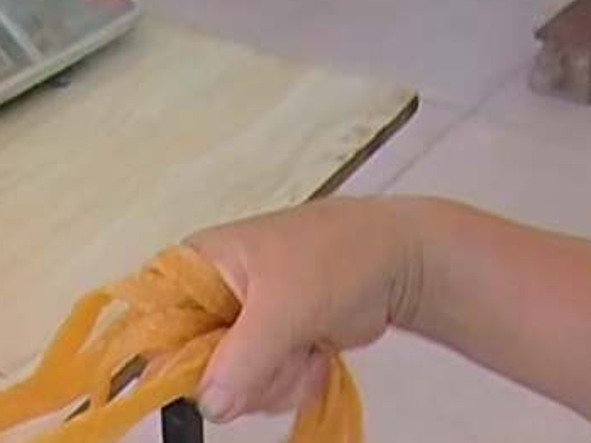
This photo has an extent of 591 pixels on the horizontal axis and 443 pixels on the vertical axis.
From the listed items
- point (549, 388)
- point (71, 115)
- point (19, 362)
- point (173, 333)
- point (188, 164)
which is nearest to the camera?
point (173, 333)

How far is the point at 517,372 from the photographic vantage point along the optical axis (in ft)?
1.321

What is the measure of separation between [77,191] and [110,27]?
0.258 m

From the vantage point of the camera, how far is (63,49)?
0.885m

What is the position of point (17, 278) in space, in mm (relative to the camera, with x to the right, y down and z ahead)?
(-190, 38, 637)

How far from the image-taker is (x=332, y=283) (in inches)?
14.68

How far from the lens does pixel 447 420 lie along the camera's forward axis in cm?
121.3

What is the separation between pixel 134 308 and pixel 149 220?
1.158 ft

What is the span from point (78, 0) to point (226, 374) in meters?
0.656

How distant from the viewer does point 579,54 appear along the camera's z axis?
2463mm

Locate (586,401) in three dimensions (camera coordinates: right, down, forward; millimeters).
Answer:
(119, 74, 400)

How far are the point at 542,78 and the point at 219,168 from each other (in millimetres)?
1787

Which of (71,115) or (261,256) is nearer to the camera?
(261,256)

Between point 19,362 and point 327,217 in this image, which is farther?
point 19,362

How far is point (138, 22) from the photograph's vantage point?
3.135ft

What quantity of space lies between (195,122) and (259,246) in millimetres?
426

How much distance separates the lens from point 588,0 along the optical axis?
2.434m

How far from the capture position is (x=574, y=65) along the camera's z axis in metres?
2.438

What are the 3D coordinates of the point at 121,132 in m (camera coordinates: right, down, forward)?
(-0.145, -0.074, 0.790)

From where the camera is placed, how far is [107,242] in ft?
2.224

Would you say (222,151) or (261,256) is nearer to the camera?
(261,256)

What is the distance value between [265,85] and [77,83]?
186 millimetres

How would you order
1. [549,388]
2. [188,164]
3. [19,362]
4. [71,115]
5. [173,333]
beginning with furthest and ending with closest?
[71,115] → [188,164] → [19,362] → [549,388] → [173,333]
